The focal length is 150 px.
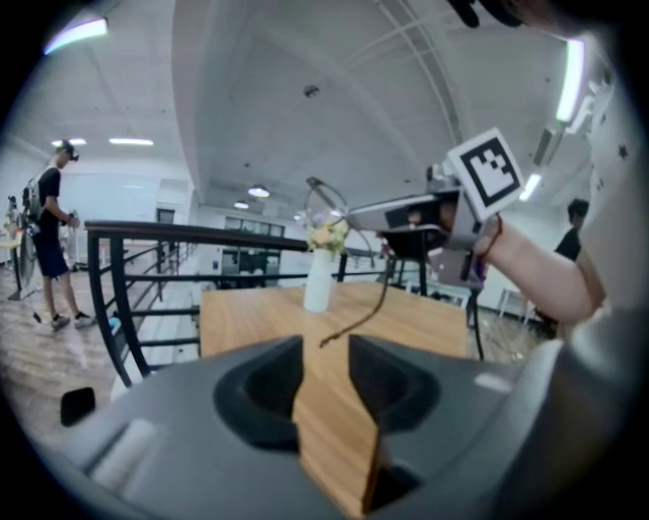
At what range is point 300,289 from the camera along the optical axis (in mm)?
783

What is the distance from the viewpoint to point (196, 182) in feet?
9.205

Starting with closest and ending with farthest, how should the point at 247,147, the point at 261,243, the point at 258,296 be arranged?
the point at 258,296
the point at 261,243
the point at 247,147

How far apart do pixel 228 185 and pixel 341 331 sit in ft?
20.402

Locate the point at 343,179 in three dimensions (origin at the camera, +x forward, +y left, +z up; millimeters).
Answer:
(4584, -553, 2617)

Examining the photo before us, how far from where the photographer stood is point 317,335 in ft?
1.326

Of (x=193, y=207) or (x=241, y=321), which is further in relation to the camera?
(x=193, y=207)

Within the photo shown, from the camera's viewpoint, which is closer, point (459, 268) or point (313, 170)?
point (459, 268)

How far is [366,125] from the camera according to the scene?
2397mm

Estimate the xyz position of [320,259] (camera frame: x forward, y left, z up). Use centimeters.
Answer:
(54.5, 1.9, 0.2)

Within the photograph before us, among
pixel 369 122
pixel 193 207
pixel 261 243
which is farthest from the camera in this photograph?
pixel 193 207

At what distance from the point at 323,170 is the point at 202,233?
441.2cm

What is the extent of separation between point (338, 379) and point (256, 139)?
4.182m

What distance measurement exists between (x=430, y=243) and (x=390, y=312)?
22.67 inches

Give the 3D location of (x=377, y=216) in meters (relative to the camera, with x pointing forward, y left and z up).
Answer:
(0.157, -0.056, 0.047)

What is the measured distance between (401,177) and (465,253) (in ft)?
17.163

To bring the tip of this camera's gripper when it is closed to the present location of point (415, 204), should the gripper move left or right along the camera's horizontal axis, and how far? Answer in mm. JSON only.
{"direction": "right", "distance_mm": 79}

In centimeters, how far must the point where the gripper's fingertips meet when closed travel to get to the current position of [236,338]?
34.0

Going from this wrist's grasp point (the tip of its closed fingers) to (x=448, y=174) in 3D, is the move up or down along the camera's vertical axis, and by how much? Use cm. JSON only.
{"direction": "up", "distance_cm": 14.8}

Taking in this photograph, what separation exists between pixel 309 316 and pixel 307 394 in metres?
0.305

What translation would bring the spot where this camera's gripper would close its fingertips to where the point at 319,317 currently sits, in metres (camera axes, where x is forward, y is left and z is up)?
(0.411, 0.030, -0.150)

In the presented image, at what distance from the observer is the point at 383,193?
207.19 inches

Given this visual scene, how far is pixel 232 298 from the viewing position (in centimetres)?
53.6

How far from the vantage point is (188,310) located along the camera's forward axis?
0.588 metres

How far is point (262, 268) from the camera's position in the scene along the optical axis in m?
6.688

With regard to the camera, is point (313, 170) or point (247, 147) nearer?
point (247, 147)

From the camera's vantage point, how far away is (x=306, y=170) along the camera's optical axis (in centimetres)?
413.5
